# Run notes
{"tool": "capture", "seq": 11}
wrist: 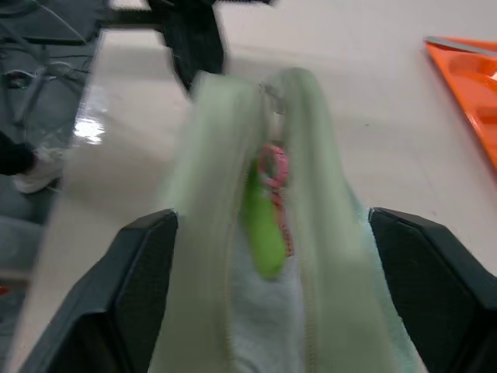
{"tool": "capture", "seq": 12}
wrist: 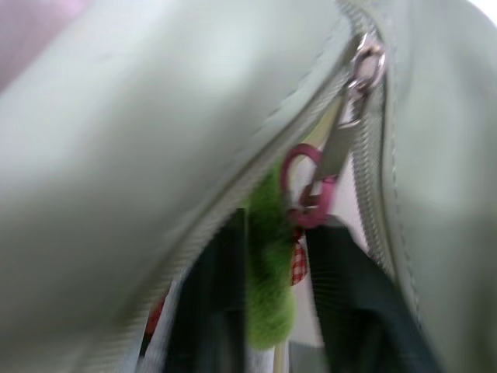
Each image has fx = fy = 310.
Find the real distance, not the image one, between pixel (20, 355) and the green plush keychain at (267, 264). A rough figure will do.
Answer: Straight line: 76mm.
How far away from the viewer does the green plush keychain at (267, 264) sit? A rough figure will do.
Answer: 90mm, roughly.
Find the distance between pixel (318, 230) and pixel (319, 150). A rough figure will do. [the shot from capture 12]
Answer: Best guess: 20mm.
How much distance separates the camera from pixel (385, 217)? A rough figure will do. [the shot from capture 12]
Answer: Estimated at 78mm.
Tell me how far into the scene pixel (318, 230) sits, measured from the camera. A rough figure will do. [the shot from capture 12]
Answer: Looks like 77mm.
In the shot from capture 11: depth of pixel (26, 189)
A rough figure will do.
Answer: 1039mm.
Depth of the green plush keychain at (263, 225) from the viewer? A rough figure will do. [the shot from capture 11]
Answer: It's about 154mm away.
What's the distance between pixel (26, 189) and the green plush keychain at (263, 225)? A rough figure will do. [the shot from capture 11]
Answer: I get 1164mm.
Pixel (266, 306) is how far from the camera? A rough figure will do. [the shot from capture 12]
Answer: 97mm.
